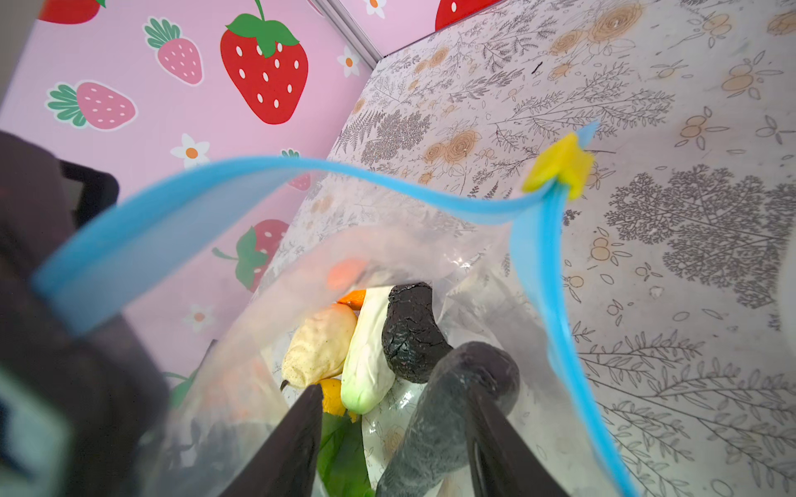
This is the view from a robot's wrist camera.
The camera sees the black lumpy pc at a depth of 8.2 inches.
To grasp the black lumpy pc, the jaws have to slide right.
